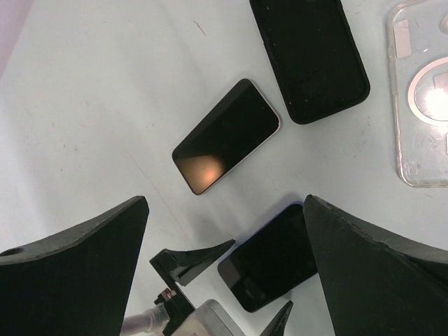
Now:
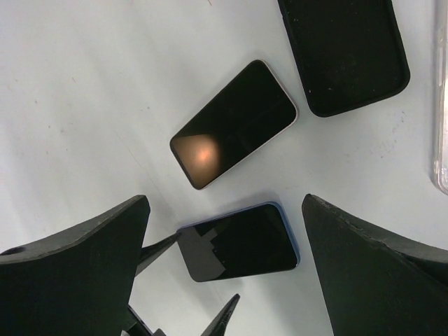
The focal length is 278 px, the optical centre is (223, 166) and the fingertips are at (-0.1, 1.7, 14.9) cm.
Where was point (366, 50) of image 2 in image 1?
[333, 66]
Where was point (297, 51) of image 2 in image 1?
[277, 70]
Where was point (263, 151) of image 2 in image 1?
[254, 157]
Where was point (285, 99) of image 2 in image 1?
[270, 111]
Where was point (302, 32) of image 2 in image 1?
[280, 54]
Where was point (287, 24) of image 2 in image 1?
[268, 48]
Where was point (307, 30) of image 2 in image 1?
[284, 52]
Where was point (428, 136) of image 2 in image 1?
[390, 136]
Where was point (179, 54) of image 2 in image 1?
[178, 76]
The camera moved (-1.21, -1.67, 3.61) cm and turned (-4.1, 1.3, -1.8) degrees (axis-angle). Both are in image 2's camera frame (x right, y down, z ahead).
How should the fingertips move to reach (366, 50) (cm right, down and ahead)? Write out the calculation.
In image 1: (333, 66)
Lens distortion: small
Corrected for the turn = (333, 66) rotated by (4.1, -1.3, 1.8) degrees = (332, 47)
Disparity in x = 332 - 366 = -34 px
Pixels from centre = 332 - 223 = 109 px
Depth = (focal length · move right - pixels from centre · move ahead) / disparity = (278 · (-1.21) - 109 · 3.61) / (-34) = (-336.38 - 393.49) / (-34) = -729.87 / (-34) = 21.5 cm
Right of the camera ≈ 11.3 cm
Down from the camera ≈ -9.1 cm
Offset = (right, down, depth) - fingertips = (11.3, -9.1, 21.5) - (-0.1, 1.7, 14.9) = (11.4, -10.8, 6.6) cm
If I closed now, would that point be between the fingertips? no
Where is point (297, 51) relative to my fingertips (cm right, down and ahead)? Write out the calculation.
In image 1: (277, 70)
Lens distortion: small
Corrected for the turn = (277, 70) rotated by (4.1, -1.3, 1.8) degrees = (275, 49)
Disparity in x = 275 - 297 = -22 px
Pixels from centre = 275 - 223 = 52 px
Depth = (focal length · move right - pixels from centre · move ahead) / disparity = (278 · (-1.21) - 52 · 3.61) / (-22) = (-336.38 - 187.72) / (-22) = -524.1 / (-22) = 23.8 cm
Right of the camera ≈ 6.4 cm
Down from the camera ≈ -10.0 cm
Offset = (right, down, depth) - fingertips = (6.4, -10.0, 23.8) - (-0.1, 1.7, 14.9) = (6.5, -11.7, 8.9) cm
If I closed now, would that point be between the fingertips? no
